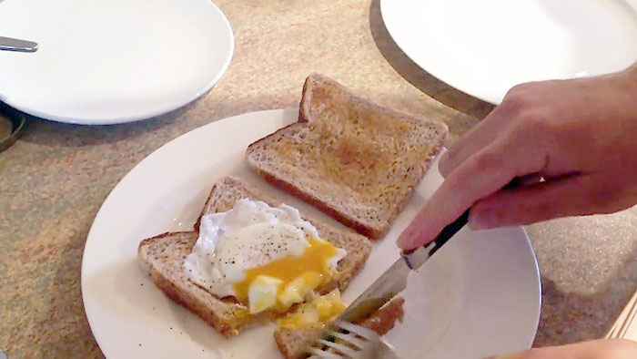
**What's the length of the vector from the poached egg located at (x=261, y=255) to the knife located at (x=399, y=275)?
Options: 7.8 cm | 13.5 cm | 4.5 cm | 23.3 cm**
7.8 cm

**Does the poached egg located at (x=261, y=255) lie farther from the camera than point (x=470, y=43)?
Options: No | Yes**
No

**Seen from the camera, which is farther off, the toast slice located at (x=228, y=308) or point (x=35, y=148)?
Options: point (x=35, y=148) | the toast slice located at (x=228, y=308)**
point (x=35, y=148)

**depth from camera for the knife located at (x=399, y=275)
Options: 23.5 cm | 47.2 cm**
47.2 cm

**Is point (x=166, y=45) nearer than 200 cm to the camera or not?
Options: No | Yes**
Yes

